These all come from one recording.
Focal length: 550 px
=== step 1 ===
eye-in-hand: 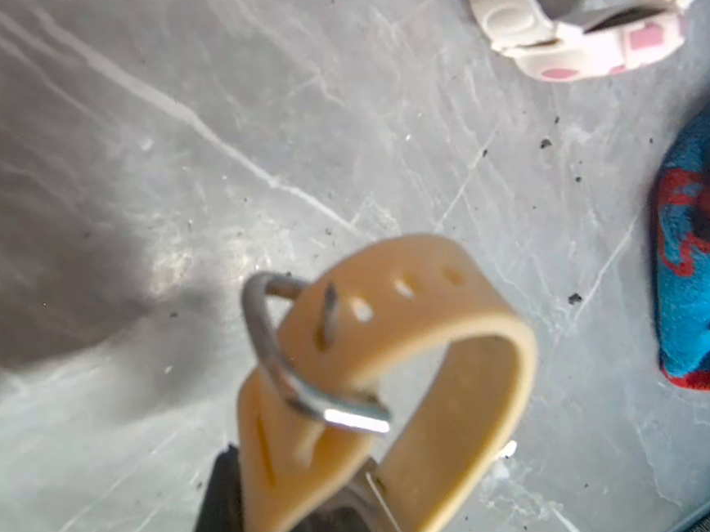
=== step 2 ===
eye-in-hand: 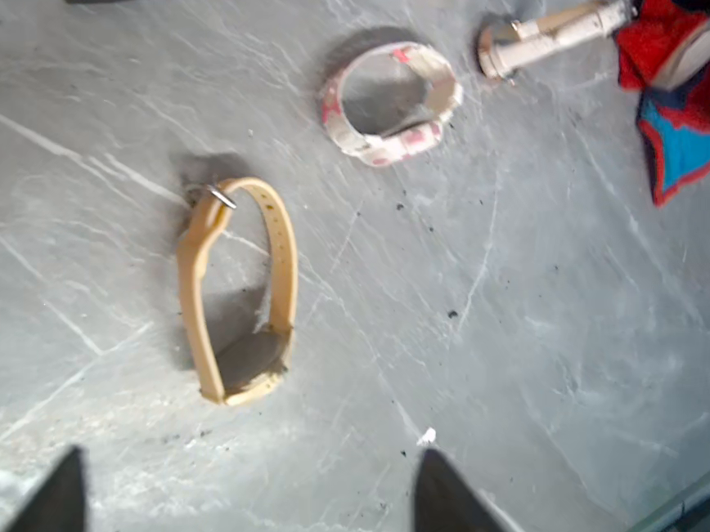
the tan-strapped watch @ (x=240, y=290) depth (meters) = 0.23
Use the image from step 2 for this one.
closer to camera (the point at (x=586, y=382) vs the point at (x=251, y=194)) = point at (x=251, y=194)
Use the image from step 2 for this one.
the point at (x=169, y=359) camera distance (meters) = 0.21
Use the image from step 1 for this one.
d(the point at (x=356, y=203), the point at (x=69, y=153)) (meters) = 0.07
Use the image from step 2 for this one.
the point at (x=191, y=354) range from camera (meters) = 0.22
